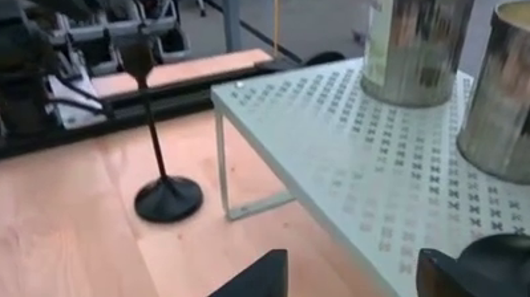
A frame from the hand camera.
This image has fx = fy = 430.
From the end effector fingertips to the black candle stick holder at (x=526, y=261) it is 10.1 cm.
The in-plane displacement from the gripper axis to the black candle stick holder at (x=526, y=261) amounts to 7.7 cm to the right and 3.1 cm down.
